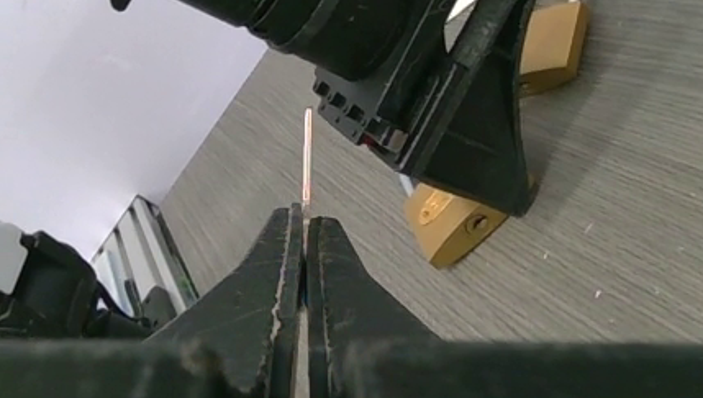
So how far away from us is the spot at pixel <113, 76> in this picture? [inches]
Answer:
About 28.5 in
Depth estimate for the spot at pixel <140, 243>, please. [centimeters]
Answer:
About 70.6 cm
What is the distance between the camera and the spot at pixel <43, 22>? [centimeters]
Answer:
About 67.8 cm
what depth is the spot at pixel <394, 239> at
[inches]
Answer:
About 16.2 in
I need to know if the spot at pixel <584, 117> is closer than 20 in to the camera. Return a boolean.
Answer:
True
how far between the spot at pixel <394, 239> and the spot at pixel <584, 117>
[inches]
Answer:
About 5.0 in
